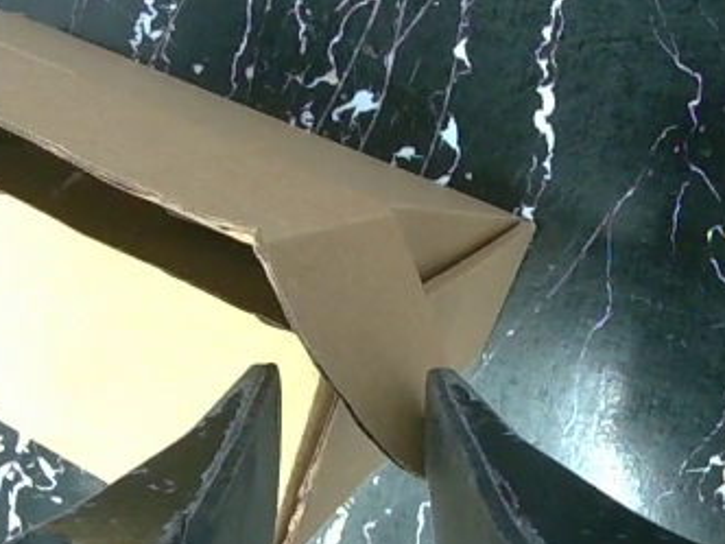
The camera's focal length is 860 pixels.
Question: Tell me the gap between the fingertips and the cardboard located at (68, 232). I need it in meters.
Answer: About 0.079 m straight-line.

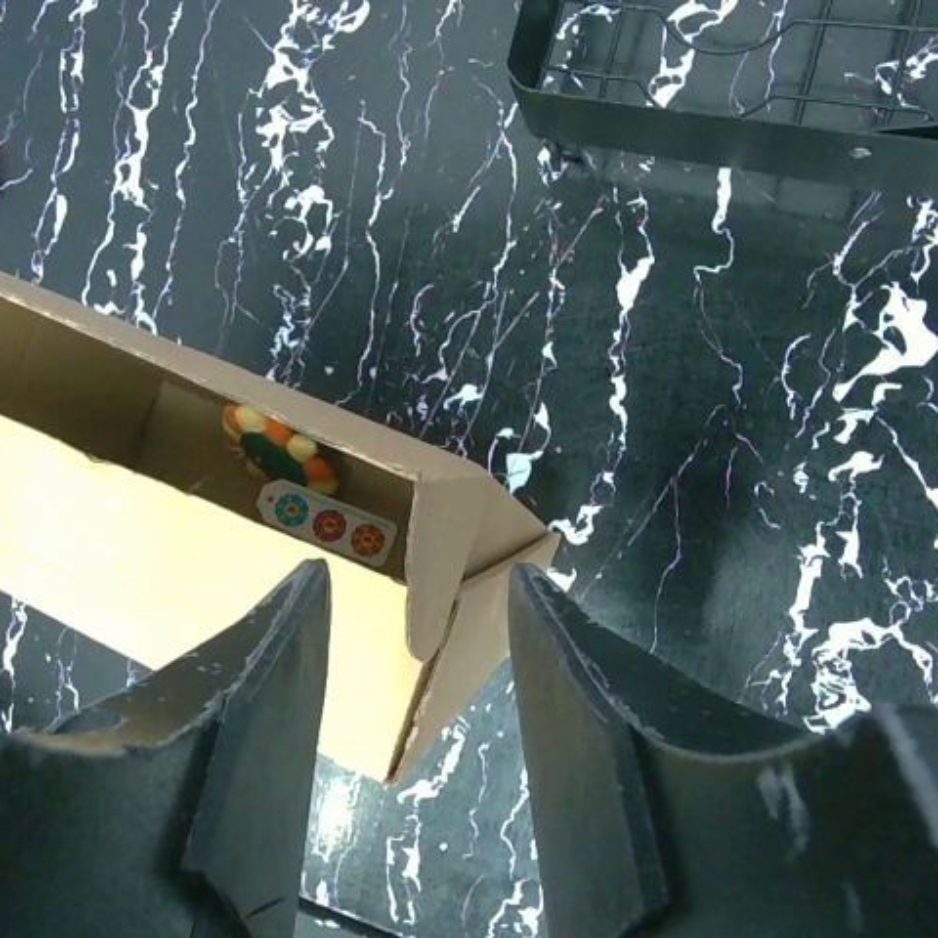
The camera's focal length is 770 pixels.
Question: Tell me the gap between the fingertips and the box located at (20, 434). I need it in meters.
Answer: About 0.179 m straight-line.

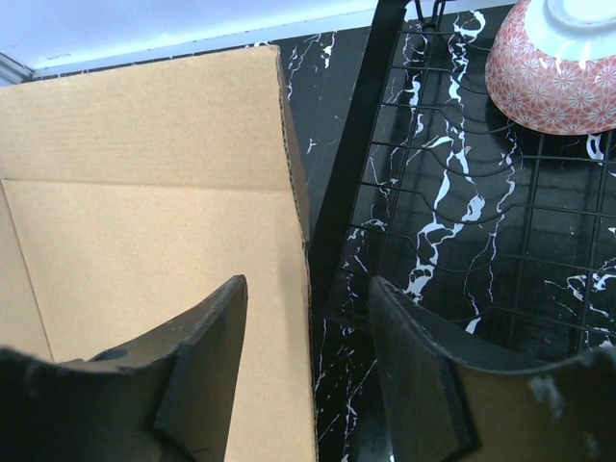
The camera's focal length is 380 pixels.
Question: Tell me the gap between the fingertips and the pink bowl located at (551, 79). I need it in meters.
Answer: About 0.203 m straight-line.

